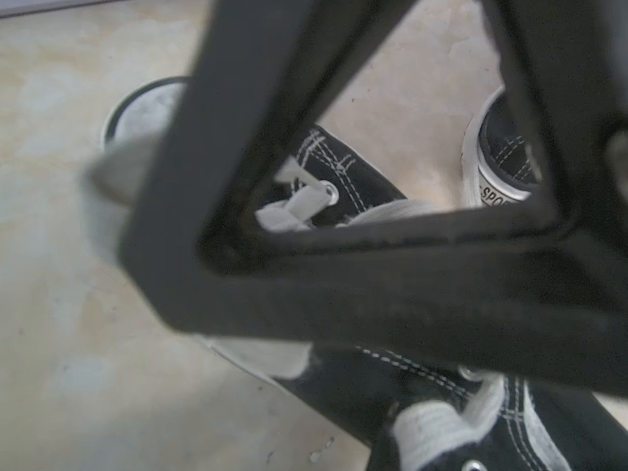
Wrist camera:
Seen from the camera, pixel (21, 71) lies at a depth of 18cm.
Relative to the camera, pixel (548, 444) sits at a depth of 9cm.
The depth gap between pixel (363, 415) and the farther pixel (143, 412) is 3cm.
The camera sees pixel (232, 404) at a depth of 13cm.
